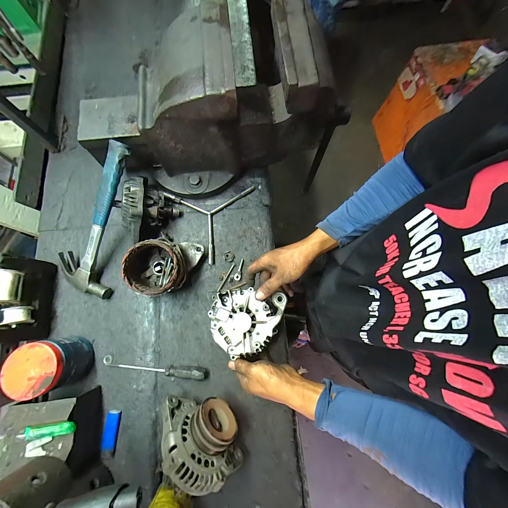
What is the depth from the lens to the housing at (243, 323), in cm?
43.0
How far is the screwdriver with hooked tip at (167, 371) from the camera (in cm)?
47.7
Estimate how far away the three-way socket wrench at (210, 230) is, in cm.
56.5
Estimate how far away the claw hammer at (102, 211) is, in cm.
48.1
